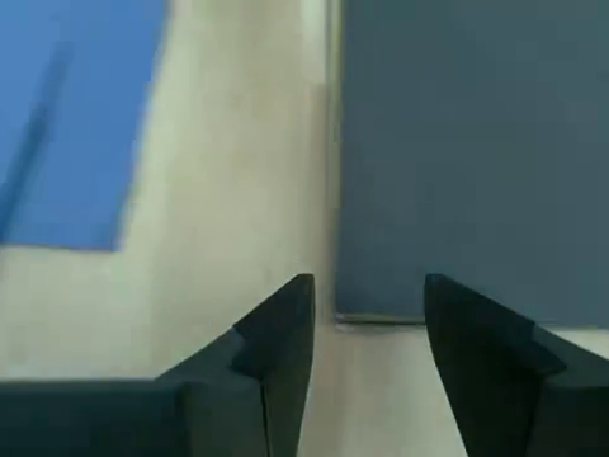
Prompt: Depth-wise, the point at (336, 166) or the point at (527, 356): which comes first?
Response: The point at (527, 356)

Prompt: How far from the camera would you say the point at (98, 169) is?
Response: 130mm

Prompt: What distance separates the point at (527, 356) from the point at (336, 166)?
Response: 91mm

